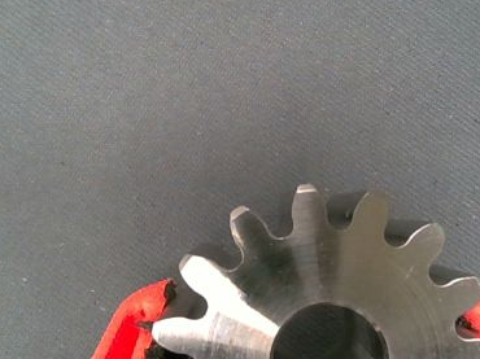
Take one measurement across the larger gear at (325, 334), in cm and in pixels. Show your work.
Actual span ≈ 4.3 cm
Opposite edges: (153, 334), (462, 334)
Apparent span = 462 − 153 = 309 px
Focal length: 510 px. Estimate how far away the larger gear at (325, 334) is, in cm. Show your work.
Distance = focal length × actual span / apparent span = 510 × 4.3 / 309 = 7.1 cm
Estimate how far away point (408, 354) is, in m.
0.07
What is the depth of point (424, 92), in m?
0.13
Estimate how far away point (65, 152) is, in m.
0.12
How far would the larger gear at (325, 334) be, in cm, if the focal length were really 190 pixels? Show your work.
Distance = focal length × actual span / apparent span = 190 × 4.3 / 309 = 2.6 cm
